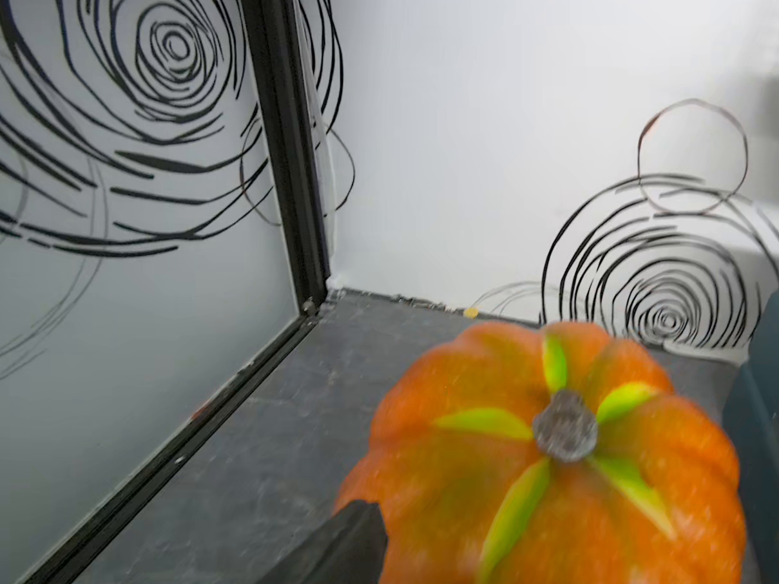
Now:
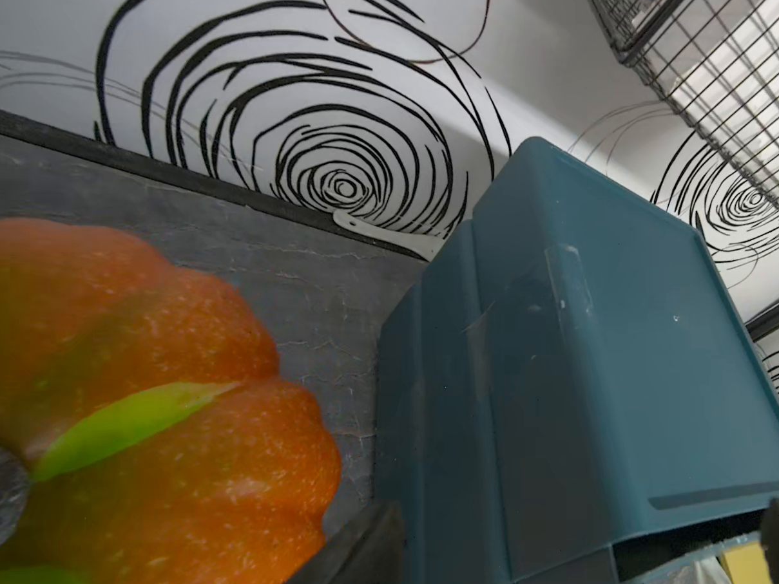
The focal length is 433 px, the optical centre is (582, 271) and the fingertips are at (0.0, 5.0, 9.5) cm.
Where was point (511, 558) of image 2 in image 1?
out of view
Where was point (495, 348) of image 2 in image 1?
out of view
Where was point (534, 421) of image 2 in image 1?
out of view
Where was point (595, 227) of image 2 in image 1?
out of view
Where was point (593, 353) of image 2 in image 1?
out of view
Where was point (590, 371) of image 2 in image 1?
out of view
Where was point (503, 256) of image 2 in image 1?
out of view
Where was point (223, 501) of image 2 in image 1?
[681, 445]
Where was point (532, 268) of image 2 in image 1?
out of view
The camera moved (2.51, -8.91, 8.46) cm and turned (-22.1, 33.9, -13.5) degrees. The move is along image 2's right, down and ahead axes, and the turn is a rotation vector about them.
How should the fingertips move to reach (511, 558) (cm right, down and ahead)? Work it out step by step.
Same point in image 1: out of view, so can't triangulate
Depth ≈ 18.3 cm
Right of the camera ≈ -3.0 cm
Down from the camera ≈ 11.4 cm
Offset = (right, down, depth) − fingertips = (-3.0, 11.4, 18.3) − (0.0, 5.0, 9.5) = (-3.0, 6.4, 8.8) cm
Between the fingers? no
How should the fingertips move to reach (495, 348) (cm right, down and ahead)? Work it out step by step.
Same point in image 1: out of view, so can't triangulate
Depth ≈ 22.0 cm
Right of the camera ≈ -4.4 cm
Down from the camera ≈ 3.7 cm
Offset = (right, down, depth) − fingertips = (-4.4, 3.7, 22.0) − (0.0, 5.0, 9.5) = (-4.4, -1.3, 12.5) cm
Between the fingers? no
